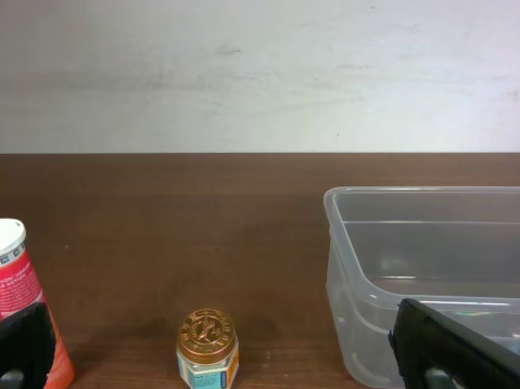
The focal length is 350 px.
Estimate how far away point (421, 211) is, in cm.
29.7
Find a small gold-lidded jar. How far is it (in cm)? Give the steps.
Location: (207, 339)
Endpoints: (177, 349), (238, 349)
Span in the image = 238 - 177 = 61 px
Actual span ≈ 4.2 cm
Distance from the camera = focal length * actual span / span in the image = 350 * 4.2 / 61 = 24.1 cm
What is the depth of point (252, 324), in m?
0.310
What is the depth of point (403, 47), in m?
0.541
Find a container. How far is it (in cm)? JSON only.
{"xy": [463, 248], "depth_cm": 31.4}
